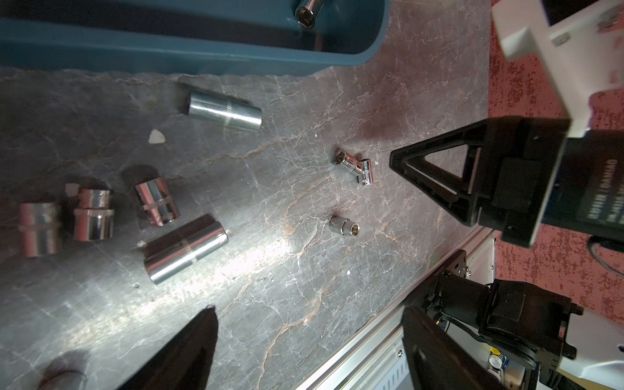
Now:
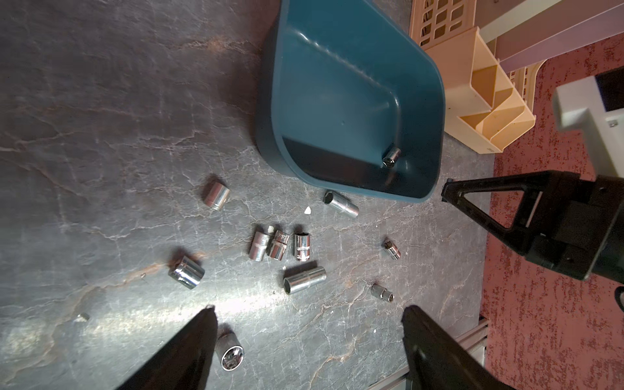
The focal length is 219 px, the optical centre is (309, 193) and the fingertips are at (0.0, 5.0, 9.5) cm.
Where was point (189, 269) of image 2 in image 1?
out of view
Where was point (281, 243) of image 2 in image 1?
[95, 209]
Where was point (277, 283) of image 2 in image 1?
[137, 270]
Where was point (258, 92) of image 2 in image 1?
out of view
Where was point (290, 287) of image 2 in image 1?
[152, 273]
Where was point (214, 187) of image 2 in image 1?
out of view
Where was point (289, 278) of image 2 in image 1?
[151, 258]
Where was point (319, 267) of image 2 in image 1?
[212, 225]
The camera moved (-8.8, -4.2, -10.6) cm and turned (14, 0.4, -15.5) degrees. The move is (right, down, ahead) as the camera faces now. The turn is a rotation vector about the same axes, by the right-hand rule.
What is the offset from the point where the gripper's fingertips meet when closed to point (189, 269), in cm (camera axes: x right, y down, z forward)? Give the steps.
In image 1: out of view, so can't triangulate
Estimated depth ≈ 16.9 cm
Right of the camera ≈ -9.2 cm
Down from the camera ≈ 5.5 cm
From the fingertips = (right, down, depth) − fingertips = (-9.2, 5.5, 16.9) − (0.0, 5.0, 9.5) = (-9.2, 0.5, 7.4) cm
Would closing now pinch that exact spot? no
